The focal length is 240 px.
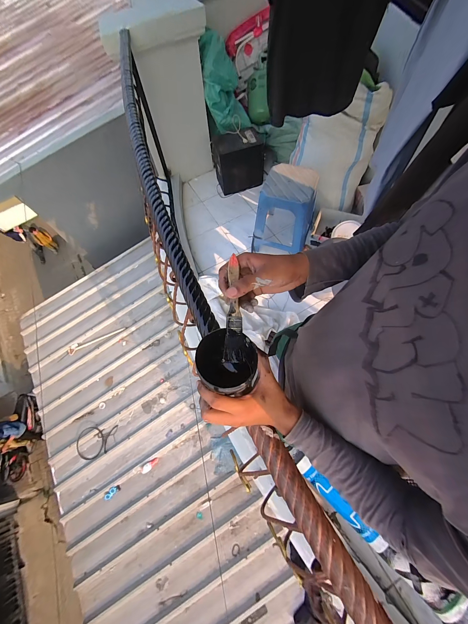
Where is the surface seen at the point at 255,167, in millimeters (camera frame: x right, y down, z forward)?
(164, -1097, 1839)

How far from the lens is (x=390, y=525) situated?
1.019 ft

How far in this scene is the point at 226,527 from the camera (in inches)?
74.78

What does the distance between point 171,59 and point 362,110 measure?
111.0 cm

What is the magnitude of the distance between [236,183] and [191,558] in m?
2.925

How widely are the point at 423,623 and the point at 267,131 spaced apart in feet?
9.327

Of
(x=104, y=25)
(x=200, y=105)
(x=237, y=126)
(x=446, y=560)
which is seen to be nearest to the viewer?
(x=446, y=560)

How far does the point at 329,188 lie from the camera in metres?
1.598

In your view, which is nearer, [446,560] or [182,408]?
[446,560]

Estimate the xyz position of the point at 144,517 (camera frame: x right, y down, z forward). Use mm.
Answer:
(-747, 1715, 2019)

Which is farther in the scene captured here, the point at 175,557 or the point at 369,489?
the point at 175,557

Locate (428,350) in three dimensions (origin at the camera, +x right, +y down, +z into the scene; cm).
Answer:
(17.1, 3.4, 21.3)

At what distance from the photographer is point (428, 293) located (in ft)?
0.745

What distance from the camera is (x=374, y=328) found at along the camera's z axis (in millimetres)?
277

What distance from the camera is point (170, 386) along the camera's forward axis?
237.3cm

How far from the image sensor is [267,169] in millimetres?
2060

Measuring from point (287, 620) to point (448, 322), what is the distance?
2618 millimetres

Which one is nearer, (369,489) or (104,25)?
(369,489)

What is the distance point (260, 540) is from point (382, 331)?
93.78 inches

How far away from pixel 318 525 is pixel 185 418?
2.087m

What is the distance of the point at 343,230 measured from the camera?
1.443 metres

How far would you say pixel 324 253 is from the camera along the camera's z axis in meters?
0.380

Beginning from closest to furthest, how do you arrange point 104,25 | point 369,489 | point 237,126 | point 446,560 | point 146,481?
1. point 446,560
2. point 369,489
3. point 104,25
4. point 237,126
5. point 146,481
